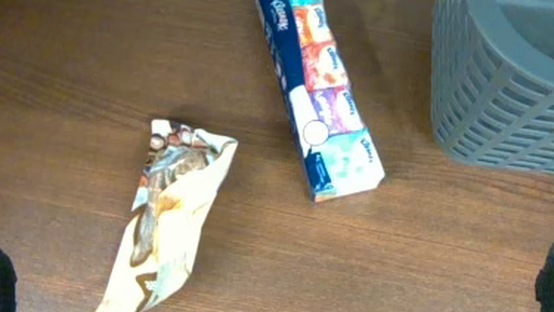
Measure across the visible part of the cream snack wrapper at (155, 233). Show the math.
True size ≈ 7.5 cm
Opposite edges: (129, 224), (197, 248)
Size in pixels = √((197 − 129)² + (248 − 224)²) = 72 px
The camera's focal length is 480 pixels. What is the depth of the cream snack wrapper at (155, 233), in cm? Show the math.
Distance = focal length × true size ÷ size in pixels = 480 × 7.5 ÷ 72 = 50.0 cm
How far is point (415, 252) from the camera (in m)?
0.50
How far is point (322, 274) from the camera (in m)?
0.49
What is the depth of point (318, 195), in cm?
48.0
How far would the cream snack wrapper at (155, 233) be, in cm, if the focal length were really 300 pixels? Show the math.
Distance = focal length × true size ÷ size in pixels = 300 × 7.5 ÷ 72 = 31.2 cm
